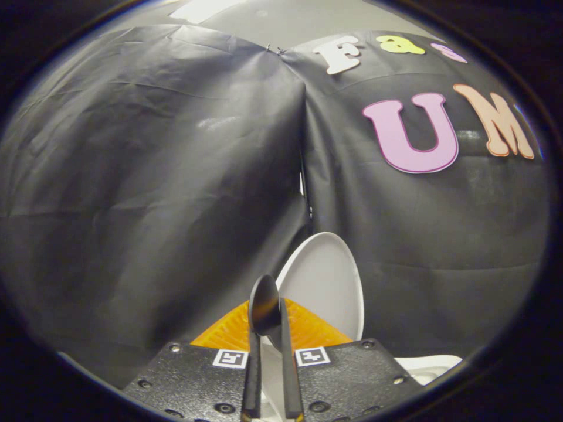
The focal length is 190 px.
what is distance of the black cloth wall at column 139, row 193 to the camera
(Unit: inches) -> Roughly 11.4 inches.
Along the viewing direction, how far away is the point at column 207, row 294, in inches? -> Somewhere near 11.7 inches.
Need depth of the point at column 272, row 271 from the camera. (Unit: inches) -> 15.3 inches, roughly.
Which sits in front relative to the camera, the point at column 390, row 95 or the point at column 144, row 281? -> It looks like the point at column 144, row 281 is nearer.
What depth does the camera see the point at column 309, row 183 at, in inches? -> Close to 22.5 inches.
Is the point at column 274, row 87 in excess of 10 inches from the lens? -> yes
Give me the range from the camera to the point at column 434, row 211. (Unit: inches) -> About 15.2 inches from the camera.
